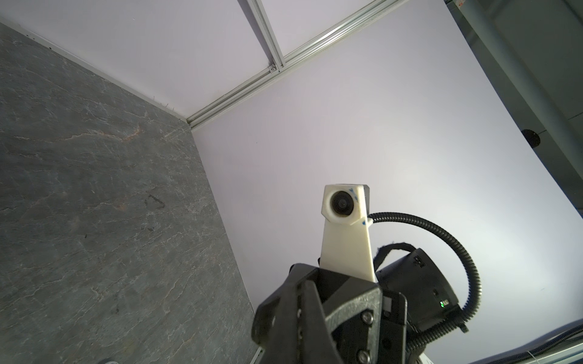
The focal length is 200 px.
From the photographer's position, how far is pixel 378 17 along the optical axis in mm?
686

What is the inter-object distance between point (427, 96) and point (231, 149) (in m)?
0.670

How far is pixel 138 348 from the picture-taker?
309 mm

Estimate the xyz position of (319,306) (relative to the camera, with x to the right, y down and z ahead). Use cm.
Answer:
(0.9, 4.5, 7.7)

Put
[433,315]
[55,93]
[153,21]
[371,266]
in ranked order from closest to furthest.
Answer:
[371,266] → [433,315] → [55,93] → [153,21]

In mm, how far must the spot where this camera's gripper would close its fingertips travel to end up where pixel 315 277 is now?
66

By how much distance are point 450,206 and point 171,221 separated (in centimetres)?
76.3

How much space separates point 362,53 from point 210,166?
64.3 cm

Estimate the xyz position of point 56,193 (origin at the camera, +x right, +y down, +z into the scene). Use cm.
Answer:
(-34.9, 1.9, 29.9)

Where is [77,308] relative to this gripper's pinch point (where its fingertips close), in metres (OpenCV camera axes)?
(-0.285, 0.107, 0.173)

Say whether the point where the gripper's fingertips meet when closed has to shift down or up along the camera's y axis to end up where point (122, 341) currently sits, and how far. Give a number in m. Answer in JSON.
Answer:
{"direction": "down", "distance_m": 0.169}

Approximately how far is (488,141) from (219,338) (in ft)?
2.883

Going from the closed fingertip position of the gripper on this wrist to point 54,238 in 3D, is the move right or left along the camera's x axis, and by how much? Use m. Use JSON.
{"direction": "left", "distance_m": 0.325}

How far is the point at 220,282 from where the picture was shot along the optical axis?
53.8cm

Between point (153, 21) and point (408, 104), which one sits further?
point (408, 104)

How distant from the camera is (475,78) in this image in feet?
2.066

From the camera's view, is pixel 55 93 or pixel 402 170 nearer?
pixel 55 93

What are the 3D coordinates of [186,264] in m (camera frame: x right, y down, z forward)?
(-0.244, 0.178, 0.459)

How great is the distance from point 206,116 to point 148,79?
213mm

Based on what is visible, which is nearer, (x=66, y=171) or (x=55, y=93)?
(x=66, y=171)

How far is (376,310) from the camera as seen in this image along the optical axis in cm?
13.1

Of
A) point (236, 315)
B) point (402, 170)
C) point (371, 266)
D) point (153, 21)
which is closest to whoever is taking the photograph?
point (371, 266)

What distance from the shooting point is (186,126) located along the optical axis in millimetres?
721

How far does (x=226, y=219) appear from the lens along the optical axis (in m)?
0.714

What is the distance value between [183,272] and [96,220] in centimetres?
18.7

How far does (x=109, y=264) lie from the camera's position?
12.62 inches

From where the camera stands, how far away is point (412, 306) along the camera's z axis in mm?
199
